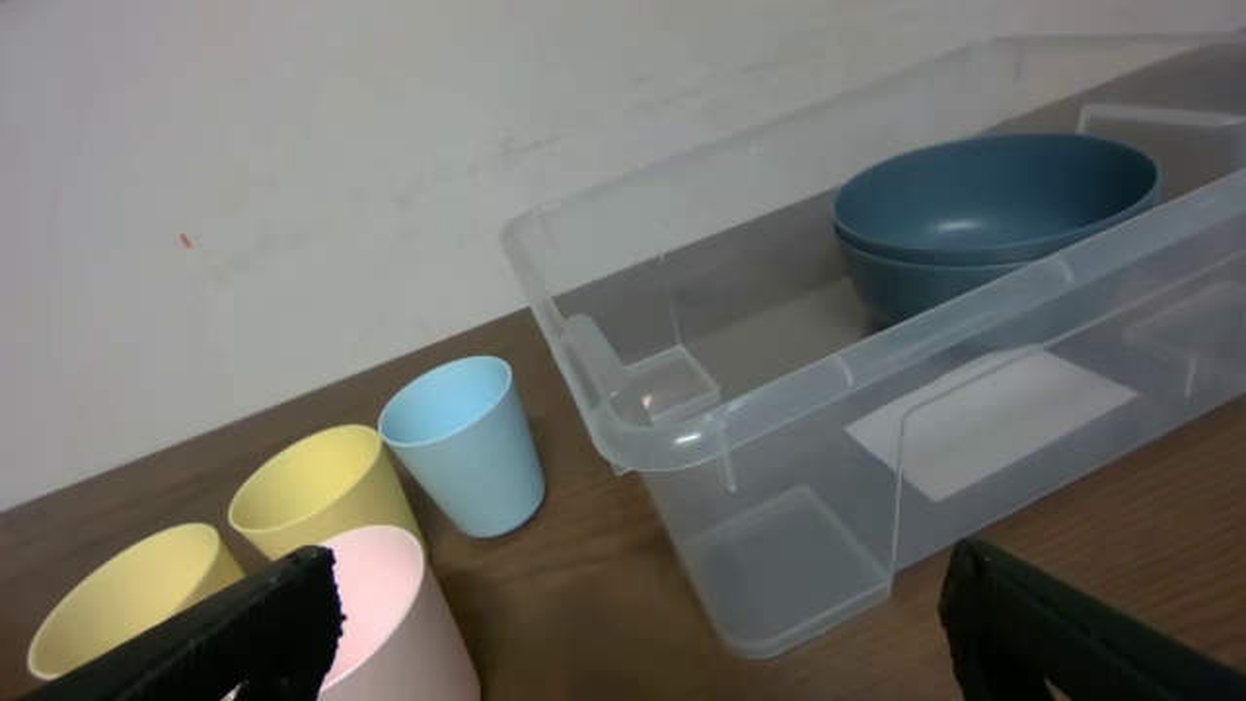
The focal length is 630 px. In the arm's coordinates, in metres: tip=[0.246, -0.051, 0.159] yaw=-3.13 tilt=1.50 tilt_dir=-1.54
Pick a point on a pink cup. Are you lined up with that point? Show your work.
Pink cup: at (400, 661)
Where the gripper would land if lowered straight down: below the image
Gap right in the image: about -0.107 m
Gap up in the image: about 0.067 m
Image right, in the arm's axes = (cos(yaw), sin(yaw)) = (cos(-3.13), sin(-3.13)) = (-1.000, -0.012)
Image up, in the arm's axes = (-sin(yaw), cos(yaw)) = (0.012, -1.000)
Move = gap right * image right + gap up * image up = -0.107 * (-1.000, -0.012) + 0.067 * (0.012, -1.000) = (0.108, -0.066) m
Goal = tip + move = (0.246, -0.051) + (0.108, -0.066) = (0.354, -0.117) m
Distance to move = sqrt(0.108^2 + (-0.066)^2) = 0.127 m
Lined up (within 0.02 m)? 0.127 >= 0.02, so no
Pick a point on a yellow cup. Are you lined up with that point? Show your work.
Yellow cup: at (304, 489)
Where the gripper would land if lowered straight down: below the image
Gap right in the image: about -0.212 m
Gap up in the image: about 0.192 m
Image right, in the arm's axes = (cos(yaw), sin(yaw)) = (cos(-3.13), sin(-3.13)) = (-1.000, -0.012)
Image up, in the arm's axes = (-sin(yaw), cos(yaw)) = (0.012, -1.000)
Move = gap right * image right + gap up * image up = -0.212 * (-1.000, -0.012) + 0.192 * (0.012, -1.000) = (0.214, -0.189) m
Goal = tip + move = (0.246, -0.051) + (0.214, -0.189) = (0.460, -0.240) m
Distance to move = sqrt(0.214^2 + (-0.189)^2) = 0.286 m
Lined up (within 0.02 m)? 0.286 >= 0.02, so no
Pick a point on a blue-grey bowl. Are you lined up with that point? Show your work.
Blue-grey bowl: at (988, 201)
Where the gripper would land if lowered straight down: below the image
Gap right in the image: about 0.227 m
Gap up in the image: about 0.365 m
Image right, in the arm's axes = (cos(yaw), sin(yaw)) = (cos(-3.13), sin(-3.13)) = (-1.000, -0.012)
Image up, in the arm's axes = (-sin(yaw), cos(yaw)) = (0.012, -1.000)
Move = gap right * image right + gap up * image up = 0.227 * (-1.000, -0.012) + 0.365 * (0.012, -1.000) = (-0.223, -0.368) m
Goal = tip + move = (0.246, -0.051) + (-0.223, -0.368) = (0.023, -0.419) m
Distance to move = sqrt((-0.223)^2 + (-0.368)^2) = 0.430 m
Lined up (within 0.02 m)? 0.430 >= 0.02, so no
